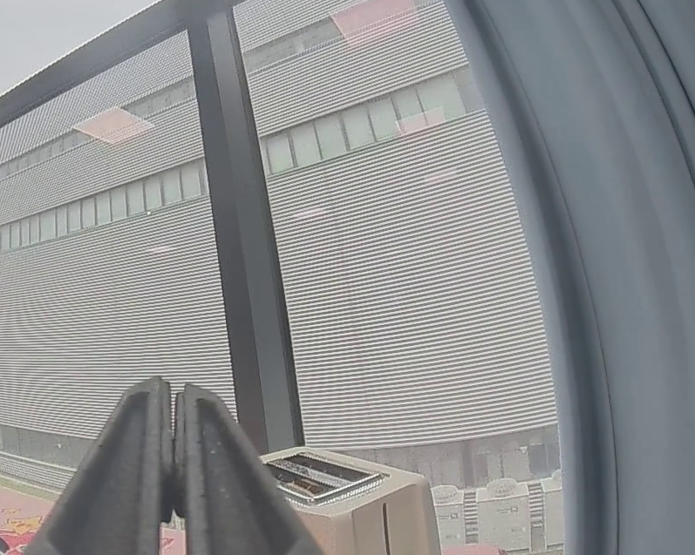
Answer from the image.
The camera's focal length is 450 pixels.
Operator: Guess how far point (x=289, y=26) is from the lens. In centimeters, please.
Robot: 105.1 cm.
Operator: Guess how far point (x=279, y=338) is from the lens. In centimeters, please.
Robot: 103.4 cm.
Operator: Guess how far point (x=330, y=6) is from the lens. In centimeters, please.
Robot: 102.0 cm.
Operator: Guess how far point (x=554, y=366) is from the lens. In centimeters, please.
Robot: 73.5 cm.
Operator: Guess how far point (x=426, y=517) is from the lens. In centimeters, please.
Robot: 42.9 cm.
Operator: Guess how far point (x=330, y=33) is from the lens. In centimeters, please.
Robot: 102.2 cm.
